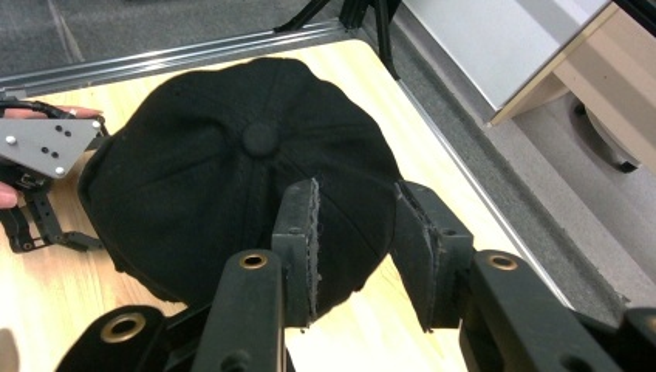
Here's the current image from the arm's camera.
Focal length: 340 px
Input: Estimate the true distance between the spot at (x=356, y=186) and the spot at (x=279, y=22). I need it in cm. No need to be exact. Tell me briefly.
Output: A string stretched from the spot at (x=356, y=186) to the spot at (x=279, y=22) would measure 159 centimeters.
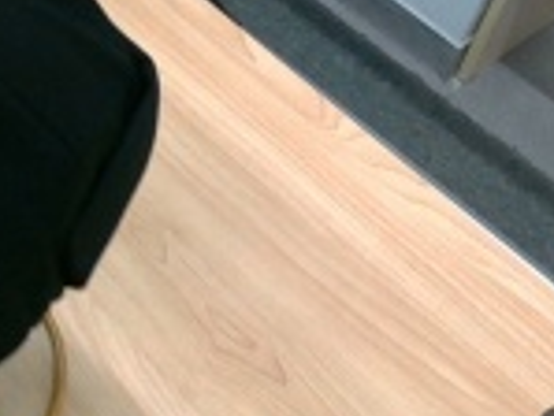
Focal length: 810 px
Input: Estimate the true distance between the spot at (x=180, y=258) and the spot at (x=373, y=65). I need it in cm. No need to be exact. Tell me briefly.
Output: A string stretched from the spot at (x=180, y=258) to the spot at (x=373, y=65) would measure 123 centimeters.
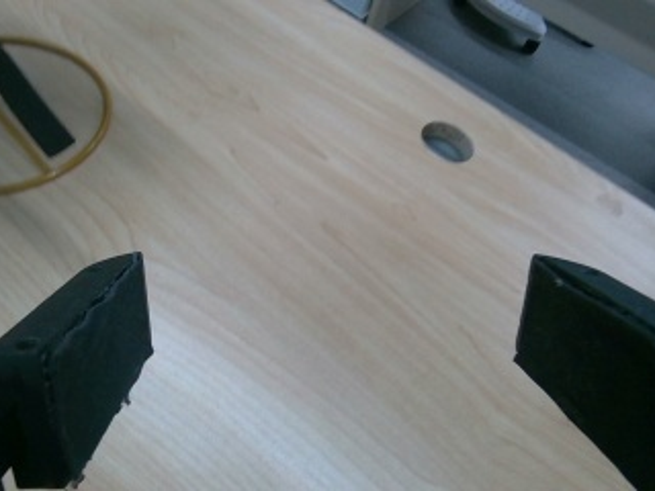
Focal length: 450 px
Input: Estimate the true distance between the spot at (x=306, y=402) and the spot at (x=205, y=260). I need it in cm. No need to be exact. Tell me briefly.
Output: A string stretched from the spot at (x=306, y=402) to the spot at (x=205, y=260) would measure 11 centimeters.
